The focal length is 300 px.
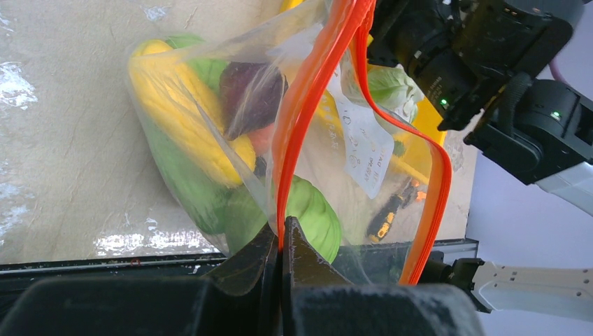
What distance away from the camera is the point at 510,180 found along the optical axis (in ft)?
2.510

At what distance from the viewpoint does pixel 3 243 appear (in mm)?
249

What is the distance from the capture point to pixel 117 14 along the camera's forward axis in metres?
0.282

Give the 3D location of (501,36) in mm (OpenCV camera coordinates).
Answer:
(144, -96, 215)

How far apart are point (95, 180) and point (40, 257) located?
0.258ft

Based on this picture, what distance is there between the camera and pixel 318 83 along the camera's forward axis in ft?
0.303

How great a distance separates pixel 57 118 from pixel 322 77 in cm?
28.0

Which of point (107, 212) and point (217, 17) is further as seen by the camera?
point (217, 17)

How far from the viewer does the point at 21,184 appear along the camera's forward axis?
25.2cm

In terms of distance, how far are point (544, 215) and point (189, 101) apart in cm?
82.2

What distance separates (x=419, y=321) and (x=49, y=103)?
33.2 cm

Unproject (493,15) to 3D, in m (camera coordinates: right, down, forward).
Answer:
(0.135, -0.108, 0.209)

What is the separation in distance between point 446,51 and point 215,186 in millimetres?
227

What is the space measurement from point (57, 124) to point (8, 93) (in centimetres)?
3.8

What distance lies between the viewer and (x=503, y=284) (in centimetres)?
45.5

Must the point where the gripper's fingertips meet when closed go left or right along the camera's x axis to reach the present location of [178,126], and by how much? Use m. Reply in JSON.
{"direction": "left", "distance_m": 0.085}

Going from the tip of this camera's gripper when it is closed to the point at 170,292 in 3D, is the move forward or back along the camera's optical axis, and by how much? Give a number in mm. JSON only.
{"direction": "back", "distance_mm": 117}

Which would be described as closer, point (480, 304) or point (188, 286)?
point (188, 286)

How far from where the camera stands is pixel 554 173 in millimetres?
251

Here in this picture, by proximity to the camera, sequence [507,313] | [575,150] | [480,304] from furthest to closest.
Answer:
[507,313] > [480,304] > [575,150]

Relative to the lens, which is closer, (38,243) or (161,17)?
(38,243)

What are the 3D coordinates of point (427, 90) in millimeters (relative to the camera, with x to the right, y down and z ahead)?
(120, -74, 284)

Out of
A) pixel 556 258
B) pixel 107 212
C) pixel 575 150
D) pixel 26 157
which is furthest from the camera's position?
pixel 556 258

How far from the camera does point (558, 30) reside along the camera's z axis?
0.648 feet

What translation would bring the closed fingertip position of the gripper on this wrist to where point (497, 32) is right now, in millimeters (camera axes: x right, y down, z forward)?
(149, -122, 66)

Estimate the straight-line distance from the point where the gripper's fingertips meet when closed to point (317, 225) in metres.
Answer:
0.083

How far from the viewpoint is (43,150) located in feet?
0.849
